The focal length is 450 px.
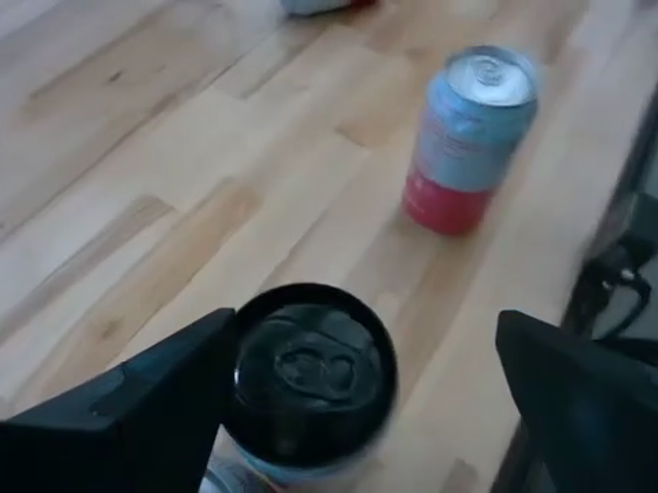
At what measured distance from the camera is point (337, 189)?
36.6 centimetres

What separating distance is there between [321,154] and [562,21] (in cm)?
33.8

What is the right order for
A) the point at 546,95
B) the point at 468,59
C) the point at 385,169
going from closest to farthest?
the point at 468,59, the point at 385,169, the point at 546,95

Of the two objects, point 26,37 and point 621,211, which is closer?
point 621,211

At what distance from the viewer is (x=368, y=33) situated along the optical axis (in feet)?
1.564

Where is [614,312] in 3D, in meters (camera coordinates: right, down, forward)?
(0.203, 0.047, 0.313)

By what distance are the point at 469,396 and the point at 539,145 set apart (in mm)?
239

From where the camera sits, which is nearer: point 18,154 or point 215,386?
point 215,386

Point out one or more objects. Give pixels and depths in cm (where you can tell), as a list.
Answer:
- upright red can [468, 137]: 25.3 cm
- black-topped can [311, 370]

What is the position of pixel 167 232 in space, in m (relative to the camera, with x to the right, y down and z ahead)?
(-0.125, -0.011, 0.344)

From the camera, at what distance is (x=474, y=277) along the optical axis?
326 mm

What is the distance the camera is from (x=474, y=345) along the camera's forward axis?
0.299 m

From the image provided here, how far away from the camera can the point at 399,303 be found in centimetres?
31.5

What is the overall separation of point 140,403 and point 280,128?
36.4cm

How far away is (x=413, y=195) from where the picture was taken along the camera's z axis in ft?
1.050

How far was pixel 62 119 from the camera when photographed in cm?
40.5

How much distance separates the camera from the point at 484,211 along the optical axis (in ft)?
1.051

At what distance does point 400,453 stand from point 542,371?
20.3cm
